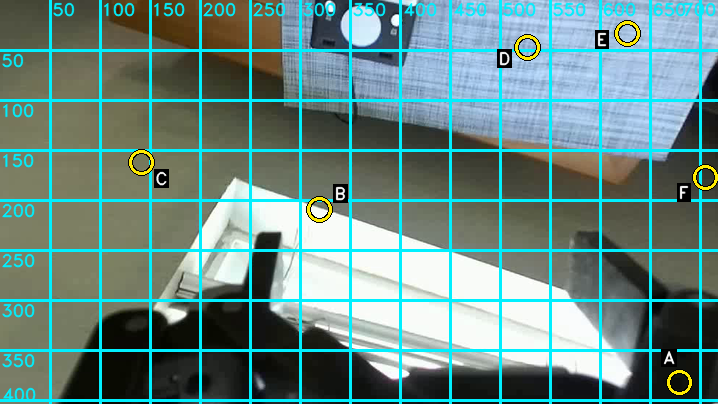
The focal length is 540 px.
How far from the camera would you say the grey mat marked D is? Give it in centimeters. 56.8
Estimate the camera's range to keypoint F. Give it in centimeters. 84.7
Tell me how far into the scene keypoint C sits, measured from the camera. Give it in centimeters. 59.0
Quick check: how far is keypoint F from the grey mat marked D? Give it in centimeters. 46.2
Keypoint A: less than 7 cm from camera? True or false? false
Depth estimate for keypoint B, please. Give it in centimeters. 61.4
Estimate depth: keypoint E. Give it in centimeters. 54.3
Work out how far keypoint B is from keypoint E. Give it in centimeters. 36.4
